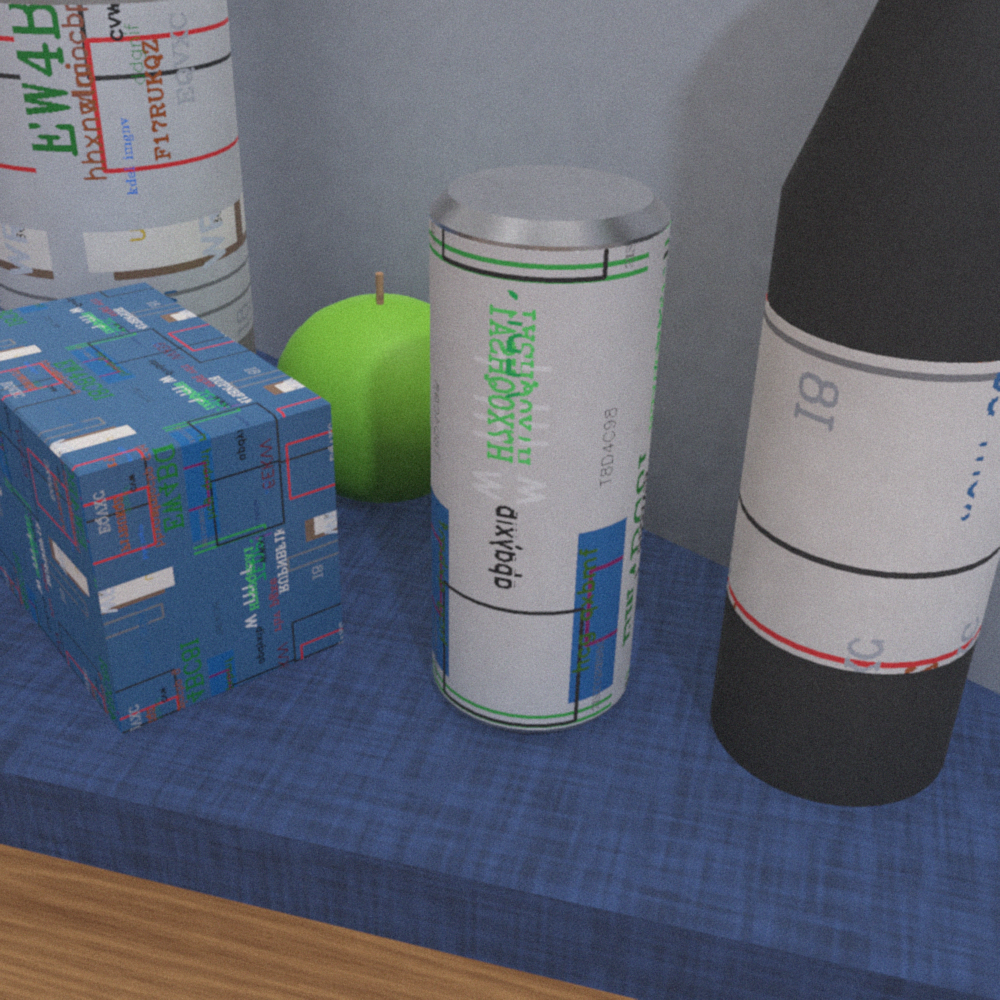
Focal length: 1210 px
- How far is the box at (x=162, y=501) from me, looking through this camera in cm?
= 28.6
- In this image, is the can at (x=540, y=436) over 10 centimeters away from the camera?
= Yes.
- Of pixel (x=753, y=399) and pixel (x=424, y=471), which has the smaller depth?
= pixel (x=753, y=399)
